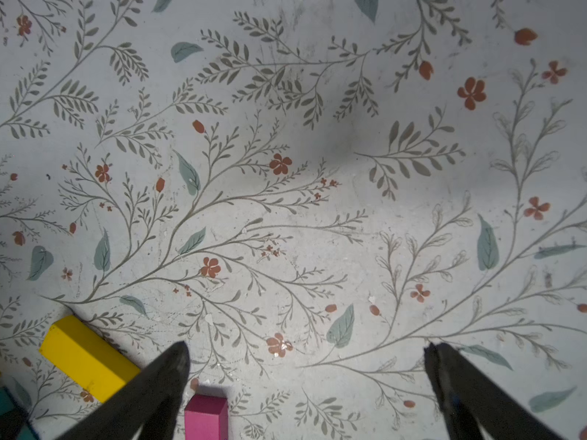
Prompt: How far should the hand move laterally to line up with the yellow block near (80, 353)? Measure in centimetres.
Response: 18 left

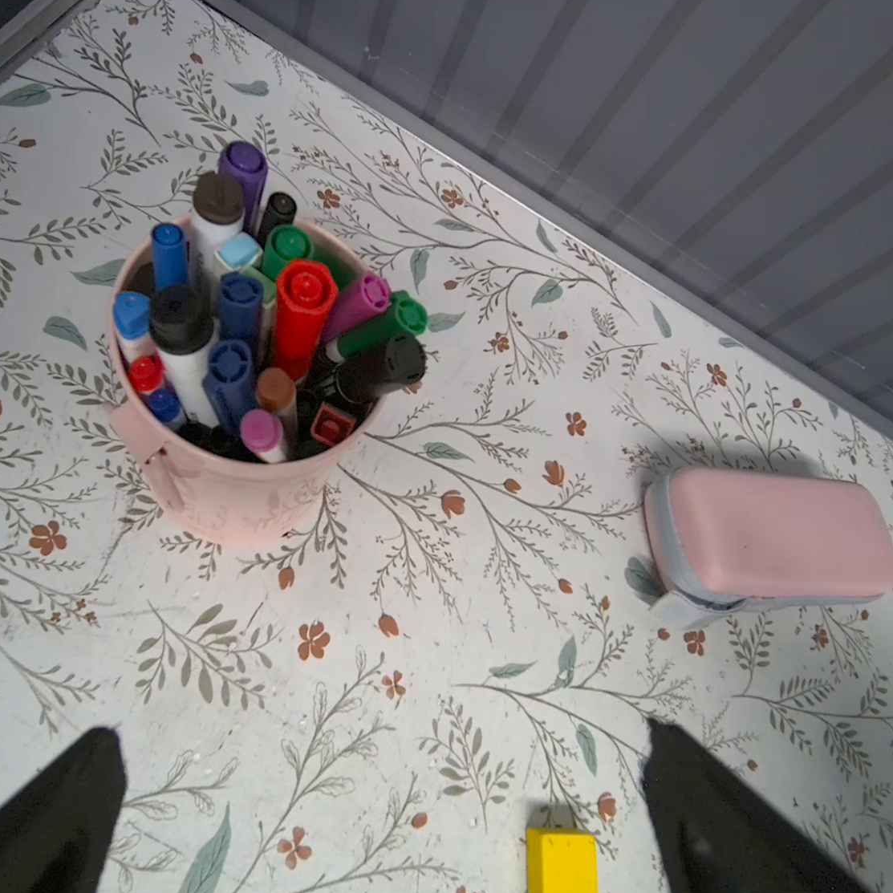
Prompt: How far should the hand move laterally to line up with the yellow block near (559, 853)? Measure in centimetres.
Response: 8 right

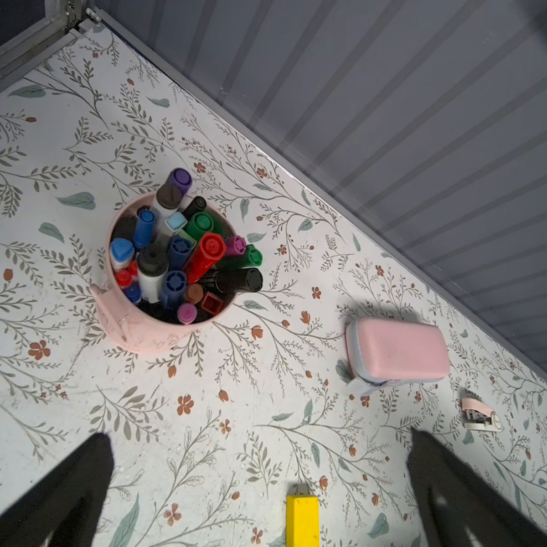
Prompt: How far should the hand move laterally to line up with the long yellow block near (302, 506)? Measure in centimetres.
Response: 4 right

